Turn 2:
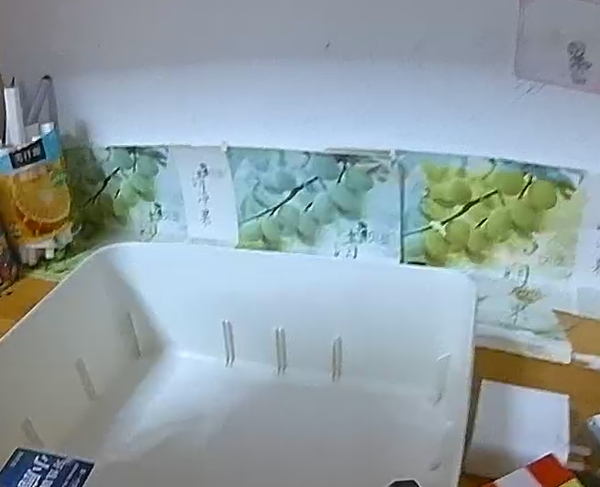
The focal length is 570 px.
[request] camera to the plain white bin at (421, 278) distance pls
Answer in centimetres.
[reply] I'd estimate 31.4 centimeters.
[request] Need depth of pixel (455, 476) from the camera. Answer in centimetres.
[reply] 18.4 centimeters, roughly.
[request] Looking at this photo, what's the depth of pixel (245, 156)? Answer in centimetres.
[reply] It's 50.3 centimeters away.
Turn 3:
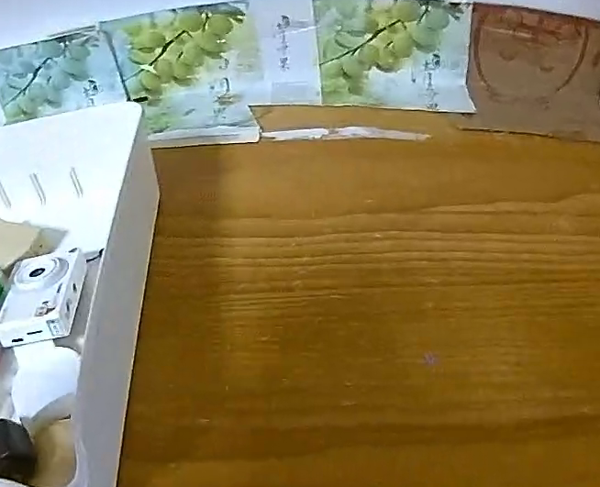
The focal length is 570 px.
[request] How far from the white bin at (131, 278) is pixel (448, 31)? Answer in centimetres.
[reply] Close to 39.8 centimeters.
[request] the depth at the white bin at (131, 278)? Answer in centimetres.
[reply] It's 36.0 centimeters away.
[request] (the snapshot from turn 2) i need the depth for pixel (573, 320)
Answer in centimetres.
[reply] 40.9 centimeters, roughly.
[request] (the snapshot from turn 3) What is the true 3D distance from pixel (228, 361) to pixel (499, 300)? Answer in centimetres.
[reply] It comes to 19.4 centimeters.
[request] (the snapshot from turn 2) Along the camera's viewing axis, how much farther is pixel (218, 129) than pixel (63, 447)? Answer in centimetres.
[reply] Close to 18.9 centimeters.
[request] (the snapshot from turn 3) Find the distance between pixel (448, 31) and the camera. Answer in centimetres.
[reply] It's about 53.5 centimeters away.
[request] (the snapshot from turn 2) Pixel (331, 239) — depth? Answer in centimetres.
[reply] Roughly 51.2 centimeters from the viewpoint.
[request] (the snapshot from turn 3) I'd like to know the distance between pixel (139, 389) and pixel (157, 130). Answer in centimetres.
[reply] Close to 29.6 centimeters.
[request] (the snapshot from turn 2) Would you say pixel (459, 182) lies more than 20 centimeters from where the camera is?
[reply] yes
